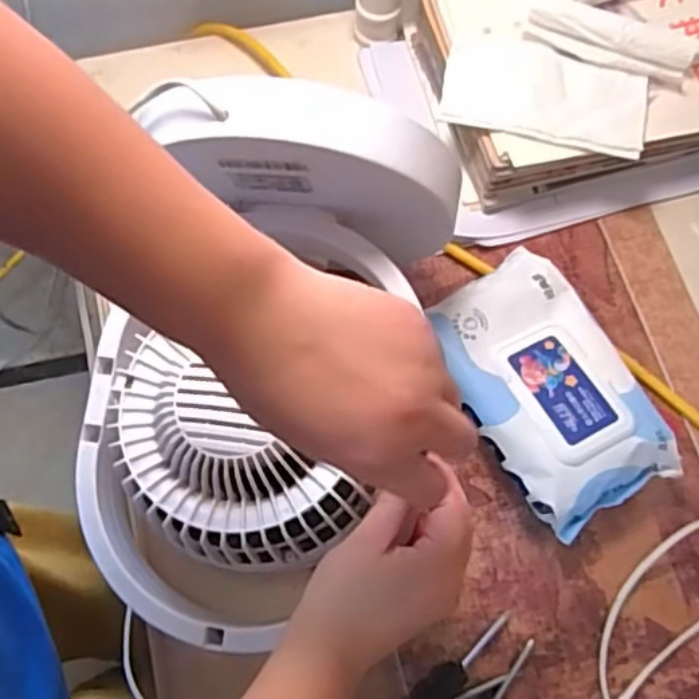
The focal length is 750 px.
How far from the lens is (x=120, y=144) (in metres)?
0.254

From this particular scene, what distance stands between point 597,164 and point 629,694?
400mm

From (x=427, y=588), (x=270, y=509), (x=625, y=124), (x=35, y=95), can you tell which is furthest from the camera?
(x=625, y=124)

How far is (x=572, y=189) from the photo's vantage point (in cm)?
63.7

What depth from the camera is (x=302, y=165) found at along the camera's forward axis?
16.74 inches

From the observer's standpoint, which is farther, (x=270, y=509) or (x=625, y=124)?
(x=625, y=124)

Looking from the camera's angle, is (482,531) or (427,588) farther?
(482,531)

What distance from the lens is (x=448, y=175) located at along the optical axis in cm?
45.4

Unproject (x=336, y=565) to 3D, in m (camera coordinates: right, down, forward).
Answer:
(-0.007, 0.111, 0.379)

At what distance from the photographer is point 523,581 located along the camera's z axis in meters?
0.527

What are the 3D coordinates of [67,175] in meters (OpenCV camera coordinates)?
(-0.094, -0.058, 0.249)

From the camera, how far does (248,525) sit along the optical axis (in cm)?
40.5

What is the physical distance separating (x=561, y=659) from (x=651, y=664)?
0.200 ft

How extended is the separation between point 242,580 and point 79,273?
0.350m

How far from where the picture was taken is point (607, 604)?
1.713ft

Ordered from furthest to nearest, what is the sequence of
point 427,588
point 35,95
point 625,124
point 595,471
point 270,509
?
point 625,124 > point 595,471 > point 270,509 > point 427,588 > point 35,95

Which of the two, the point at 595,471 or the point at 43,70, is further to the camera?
the point at 595,471

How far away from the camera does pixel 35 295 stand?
3.633 feet

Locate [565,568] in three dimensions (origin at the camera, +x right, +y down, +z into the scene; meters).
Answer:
(0.153, 0.156, 0.531)

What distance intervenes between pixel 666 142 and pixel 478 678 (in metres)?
0.439

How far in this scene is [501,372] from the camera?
0.524 meters

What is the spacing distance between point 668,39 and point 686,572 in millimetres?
412

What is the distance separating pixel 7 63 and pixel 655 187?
0.552m
